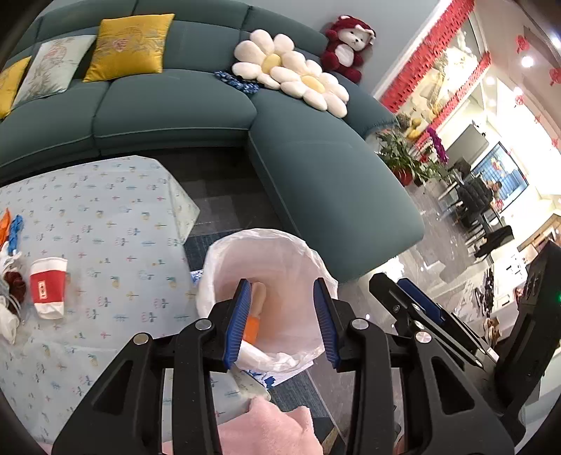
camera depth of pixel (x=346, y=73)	53.9 in
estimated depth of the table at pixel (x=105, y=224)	11.4 in
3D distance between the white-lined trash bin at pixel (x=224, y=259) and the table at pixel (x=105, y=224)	9.2 in
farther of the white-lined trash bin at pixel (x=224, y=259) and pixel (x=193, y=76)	pixel (x=193, y=76)
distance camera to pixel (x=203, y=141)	32.9 in
